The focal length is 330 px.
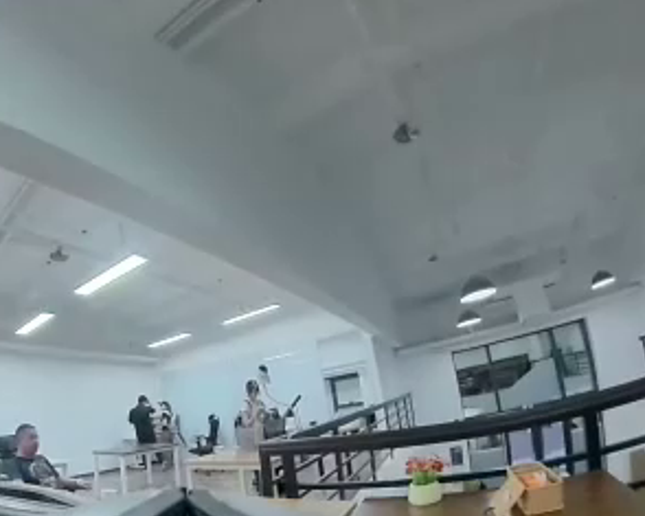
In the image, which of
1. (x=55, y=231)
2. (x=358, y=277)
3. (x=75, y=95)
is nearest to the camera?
(x=75, y=95)

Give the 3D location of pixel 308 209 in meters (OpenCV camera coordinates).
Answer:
(-0.138, -0.498, 3.554)

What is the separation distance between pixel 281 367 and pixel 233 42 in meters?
5.79

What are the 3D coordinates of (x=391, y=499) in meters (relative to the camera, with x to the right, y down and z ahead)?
(0.382, 1.024, 1.288)

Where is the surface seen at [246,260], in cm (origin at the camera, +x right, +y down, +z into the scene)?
(-51.4, 0.6, 228.8)

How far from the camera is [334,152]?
3.77 meters

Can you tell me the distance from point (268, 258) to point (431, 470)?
1.66 m

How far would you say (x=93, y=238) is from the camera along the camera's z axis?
12.184ft

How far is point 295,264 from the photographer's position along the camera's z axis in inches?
110.67

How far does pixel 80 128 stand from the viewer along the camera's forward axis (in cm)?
109.0

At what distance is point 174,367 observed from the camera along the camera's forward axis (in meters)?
6.80

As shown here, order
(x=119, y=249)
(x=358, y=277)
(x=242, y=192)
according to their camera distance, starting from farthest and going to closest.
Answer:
(x=358, y=277) > (x=119, y=249) > (x=242, y=192)

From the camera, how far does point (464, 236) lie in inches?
256.70

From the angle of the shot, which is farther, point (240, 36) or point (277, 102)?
point (277, 102)

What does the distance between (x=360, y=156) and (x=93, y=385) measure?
22.012 ft

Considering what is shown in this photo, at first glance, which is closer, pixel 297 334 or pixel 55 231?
pixel 55 231

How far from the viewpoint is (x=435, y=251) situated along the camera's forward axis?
670.8cm

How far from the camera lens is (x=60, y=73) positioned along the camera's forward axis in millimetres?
1078

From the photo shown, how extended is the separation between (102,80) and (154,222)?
30.22 inches

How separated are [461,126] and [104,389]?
7.84 m

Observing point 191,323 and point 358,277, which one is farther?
point 191,323

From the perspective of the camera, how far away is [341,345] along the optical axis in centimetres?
713.2

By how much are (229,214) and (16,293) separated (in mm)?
5021
